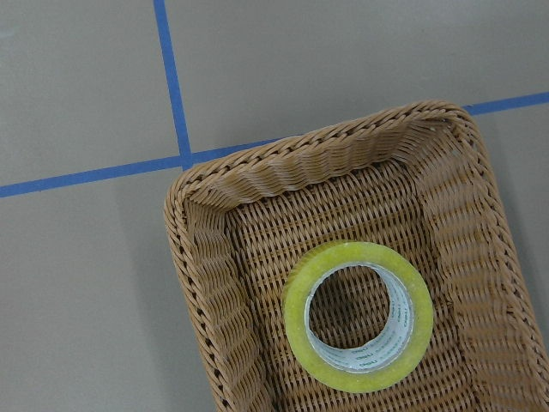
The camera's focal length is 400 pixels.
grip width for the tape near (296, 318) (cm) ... 11
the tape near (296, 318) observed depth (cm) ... 30
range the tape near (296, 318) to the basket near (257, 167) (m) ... 0.12
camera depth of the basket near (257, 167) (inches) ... 12
